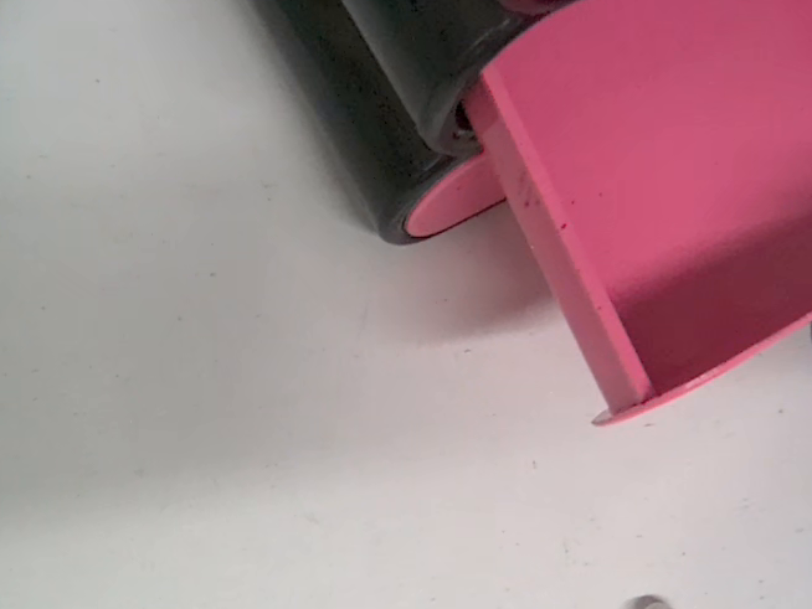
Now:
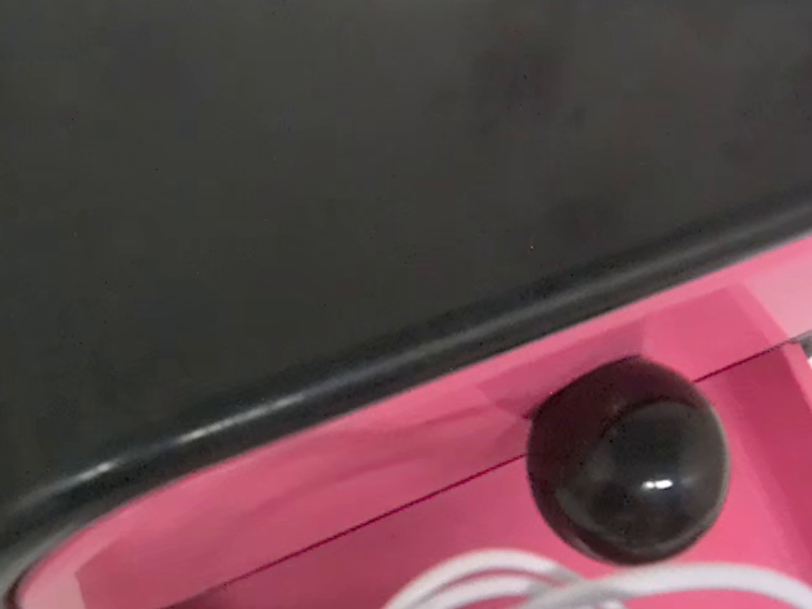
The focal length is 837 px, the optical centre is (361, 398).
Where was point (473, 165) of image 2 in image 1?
out of view
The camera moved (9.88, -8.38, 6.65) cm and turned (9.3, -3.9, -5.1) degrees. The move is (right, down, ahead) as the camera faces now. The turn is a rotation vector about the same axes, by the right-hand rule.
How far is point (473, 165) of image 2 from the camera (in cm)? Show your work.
In image 1: out of view, so can't triangulate
Depth ≈ 10.8 cm
